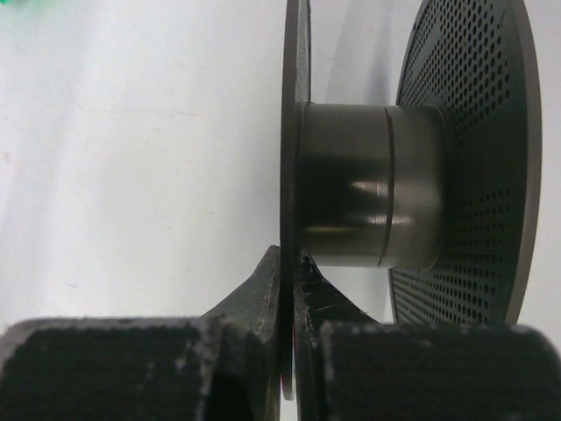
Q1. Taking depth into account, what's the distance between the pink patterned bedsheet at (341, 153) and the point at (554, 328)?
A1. There isn't a pink patterned bedsheet in this view.

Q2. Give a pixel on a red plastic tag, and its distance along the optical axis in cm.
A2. I can't answer that: there isn't a red plastic tag in the photo.

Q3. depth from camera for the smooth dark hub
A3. roughly 17 cm

